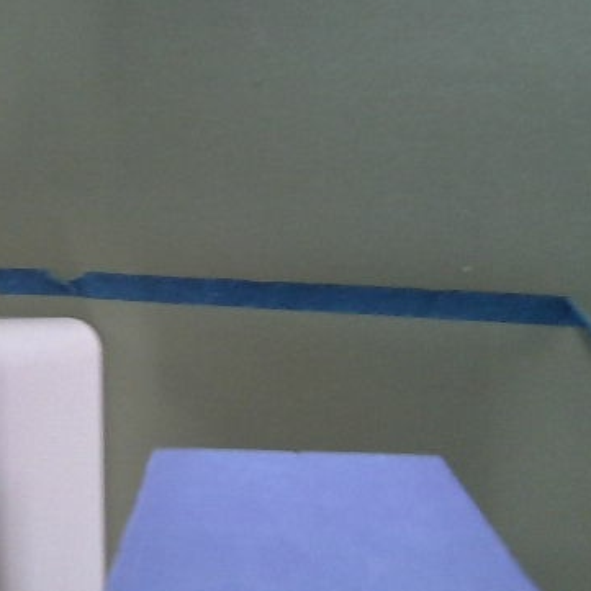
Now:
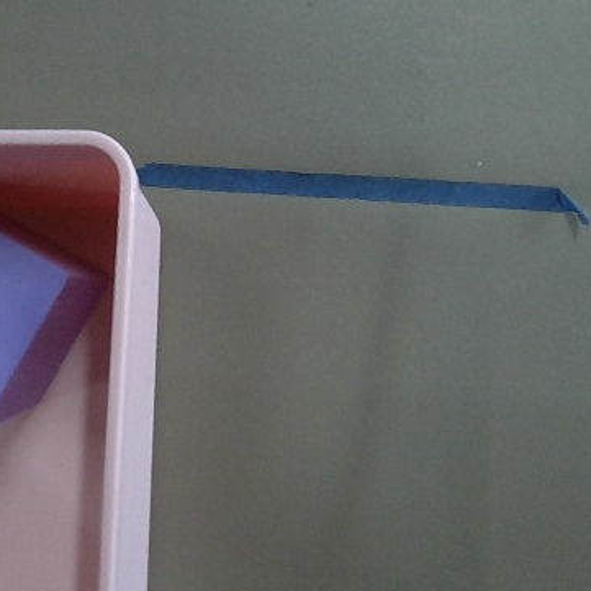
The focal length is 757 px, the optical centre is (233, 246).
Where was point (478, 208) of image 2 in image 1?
[465, 321]
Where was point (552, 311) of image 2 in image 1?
[558, 446]
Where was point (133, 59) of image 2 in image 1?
[67, 156]
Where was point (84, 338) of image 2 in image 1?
hidden
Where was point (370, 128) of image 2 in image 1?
[334, 228]
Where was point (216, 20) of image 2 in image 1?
[156, 107]
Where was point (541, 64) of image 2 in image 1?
[539, 144]
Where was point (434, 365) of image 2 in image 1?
hidden
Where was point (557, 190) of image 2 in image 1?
[563, 300]
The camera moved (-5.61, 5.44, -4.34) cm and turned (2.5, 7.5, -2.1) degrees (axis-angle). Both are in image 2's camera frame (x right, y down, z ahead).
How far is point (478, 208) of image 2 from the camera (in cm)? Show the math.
Match in image 1: (465, 321)
Lens distortion: small
Corrected for the turn = (465, 321) rotated by (-2.5, -7.5, 2.1) degrees = (358, 358)
Shift in y = 358 - 208 = 150 px
Pixels from centre = 358 - 246 = 112 px
Depth = (focal length * move down - pixels from centre * move ahead) / shift = (757 * 5.44 - 112 * (-4.34)) / 150 = (4118.08 - (-486.08)) / 150 = 4604.16 / 150 = 30.7 cm
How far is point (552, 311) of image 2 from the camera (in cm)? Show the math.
Match in image 1: (558, 446)
Lens distortion: small
Corrected for the turn = (558, 446) rotated by (-2.5, -7.5, 2.1) degrees = (442, 482)
Shift in y = 482 - 311 = 171 px
Pixels from centre = 482 - 246 = 236 px
Depth = (focal length * move down - pixels from centre * move ahead) / shift = (757 * 5.44 - 236 * (-4.34)) / 171 = (4118.08 - (-1024.24)) / 171 = 5142.32 / 171 = 30.1 cm
